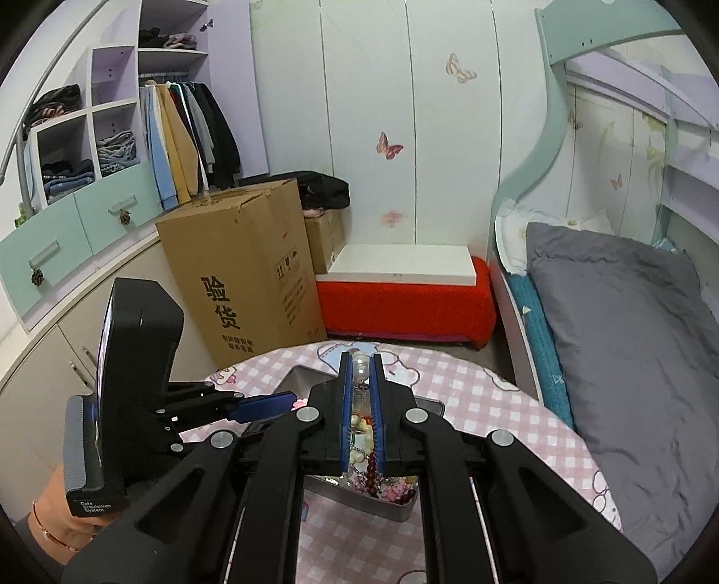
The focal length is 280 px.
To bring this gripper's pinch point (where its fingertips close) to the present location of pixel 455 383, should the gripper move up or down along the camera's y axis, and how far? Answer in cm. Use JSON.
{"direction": "down", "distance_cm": 6.5}

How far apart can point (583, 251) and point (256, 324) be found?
1249 mm

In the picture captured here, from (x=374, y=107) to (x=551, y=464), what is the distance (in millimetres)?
1308

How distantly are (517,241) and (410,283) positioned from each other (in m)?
0.498

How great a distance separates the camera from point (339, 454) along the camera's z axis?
0.063m

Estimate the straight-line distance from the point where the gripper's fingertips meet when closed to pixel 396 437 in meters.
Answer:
0.060

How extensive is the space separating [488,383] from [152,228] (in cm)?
115.8

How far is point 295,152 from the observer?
1.218m

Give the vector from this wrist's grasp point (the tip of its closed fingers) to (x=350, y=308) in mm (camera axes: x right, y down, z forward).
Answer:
(-33, 28, 1068)

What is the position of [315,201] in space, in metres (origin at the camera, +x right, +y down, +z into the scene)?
(-0.172, -0.369, 1.065)

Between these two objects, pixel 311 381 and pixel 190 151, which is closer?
pixel 311 381

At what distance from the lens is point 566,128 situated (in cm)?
82.6

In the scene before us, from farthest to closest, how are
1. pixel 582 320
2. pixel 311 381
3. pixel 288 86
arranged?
1. pixel 288 86
2. pixel 582 320
3. pixel 311 381

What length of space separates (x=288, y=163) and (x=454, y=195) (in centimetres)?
82.0

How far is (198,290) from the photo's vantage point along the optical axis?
34.46 inches

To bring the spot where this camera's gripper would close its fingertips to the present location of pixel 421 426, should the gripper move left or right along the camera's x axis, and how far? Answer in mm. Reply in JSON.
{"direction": "right", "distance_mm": 17}

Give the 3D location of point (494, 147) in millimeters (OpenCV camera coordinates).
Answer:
(601, -645, 1004)

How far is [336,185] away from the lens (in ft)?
3.608

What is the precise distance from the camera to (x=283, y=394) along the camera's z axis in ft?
0.654

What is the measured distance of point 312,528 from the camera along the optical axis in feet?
0.557

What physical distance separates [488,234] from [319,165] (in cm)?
88.6

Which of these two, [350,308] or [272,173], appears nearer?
[350,308]

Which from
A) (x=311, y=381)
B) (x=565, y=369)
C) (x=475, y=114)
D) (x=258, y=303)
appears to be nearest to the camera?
(x=311, y=381)

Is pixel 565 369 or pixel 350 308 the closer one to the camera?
pixel 565 369

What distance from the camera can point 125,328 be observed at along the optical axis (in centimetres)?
6.9

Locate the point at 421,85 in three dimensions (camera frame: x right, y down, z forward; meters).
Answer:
(0.273, -0.894, 0.928)

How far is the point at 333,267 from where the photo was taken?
1.230 meters
